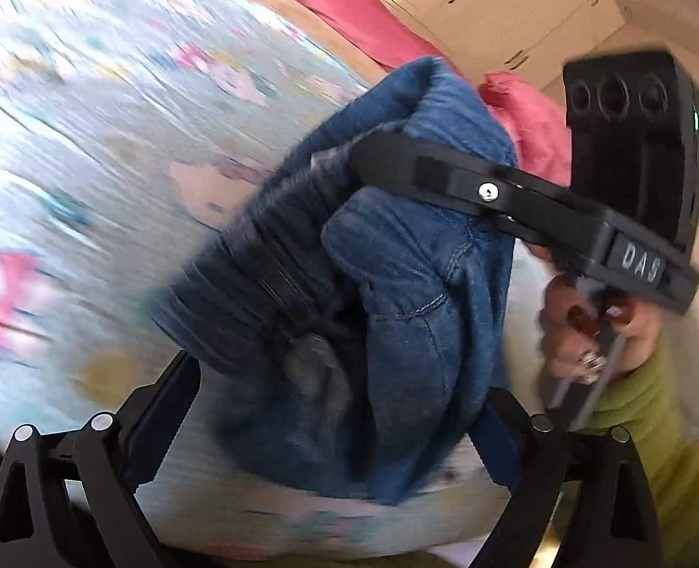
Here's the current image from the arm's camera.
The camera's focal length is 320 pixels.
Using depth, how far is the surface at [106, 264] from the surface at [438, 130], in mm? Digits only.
139
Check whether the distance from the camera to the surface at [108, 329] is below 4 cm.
no
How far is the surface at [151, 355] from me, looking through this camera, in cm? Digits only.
10.9
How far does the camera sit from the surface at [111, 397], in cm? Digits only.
9.1
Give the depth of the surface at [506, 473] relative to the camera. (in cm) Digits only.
6.6
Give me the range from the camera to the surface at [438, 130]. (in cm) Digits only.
8.4
